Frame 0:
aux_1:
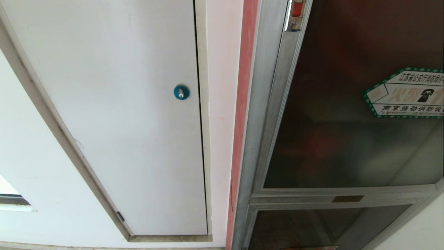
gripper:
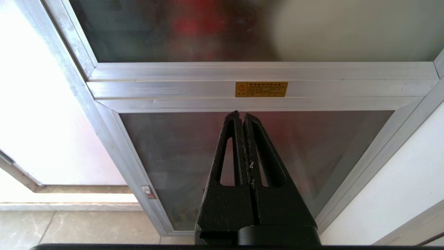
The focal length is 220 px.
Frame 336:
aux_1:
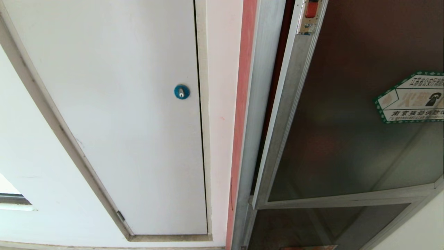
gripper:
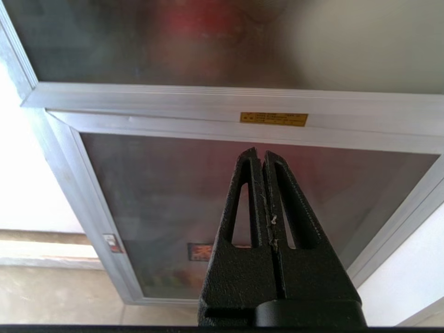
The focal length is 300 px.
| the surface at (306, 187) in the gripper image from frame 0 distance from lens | 61.8 cm |
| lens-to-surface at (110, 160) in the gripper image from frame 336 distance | 45.6 cm |
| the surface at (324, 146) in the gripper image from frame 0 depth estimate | 48.0 cm |
